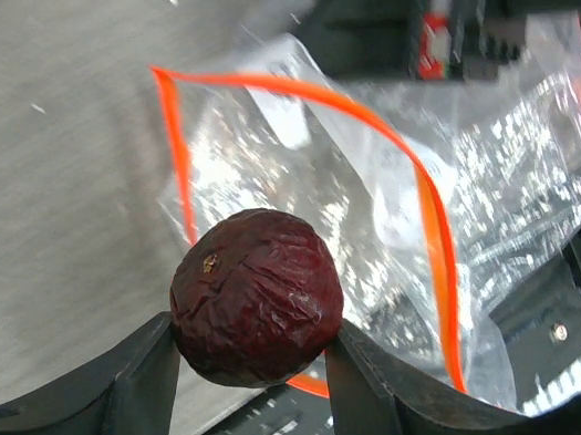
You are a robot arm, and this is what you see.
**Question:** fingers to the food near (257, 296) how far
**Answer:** 0.034 m, roughly.

